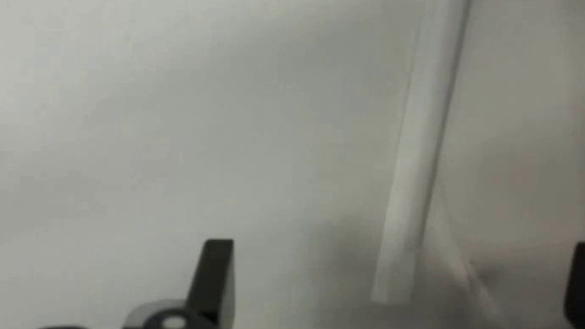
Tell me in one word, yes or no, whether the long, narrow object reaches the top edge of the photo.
Yes

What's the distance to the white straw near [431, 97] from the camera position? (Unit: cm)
19.1 cm.

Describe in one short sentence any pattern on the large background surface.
It looks plain, with only soft shading and shadows.

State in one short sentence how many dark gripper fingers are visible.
Two dark gripper fingers are visible.

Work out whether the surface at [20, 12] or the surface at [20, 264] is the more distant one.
The surface at [20, 264].

